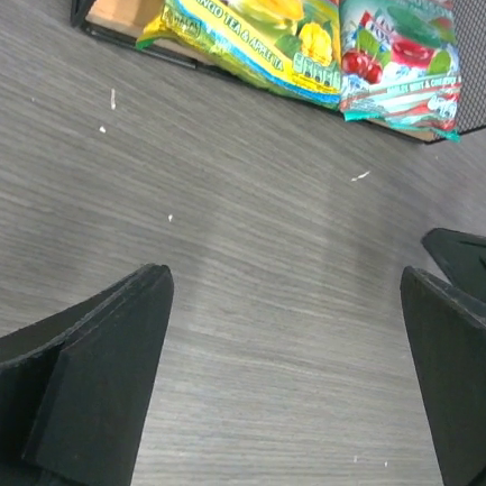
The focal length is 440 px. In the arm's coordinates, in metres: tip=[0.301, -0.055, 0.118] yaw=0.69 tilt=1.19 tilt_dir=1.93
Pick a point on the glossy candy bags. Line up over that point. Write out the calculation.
Glossy candy bags: pixel (260, 17)
Going straight down, the gripper lands at: (159, 286)
Gap right in the image ≈ 0.027 m
Gap up in the image ≈ 0.141 m
Image right, in the arm's axes = (cos(yaw), sin(yaw)) = (cos(0.69), sin(0.69)) = (0.771, 0.637)
Image up, in the arm's axes = (-sin(yaw), cos(yaw)) = (-0.637, 0.771)
Move = gap right × image right + gap up × image up = 0.027 × (0.771, 0.637) + 0.141 × (-0.637, 0.771) = (-0.069, 0.126) m
New position = tip + move = (0.301, -0.055) + (-0.069, 0.126) = (0.232, 0.071) m
Distance to move = √((-0.069)² + 0.126²) = 0.144 m
Lined up before moving (within 0.02 m)? 0.144 ≥ 0.02, so no
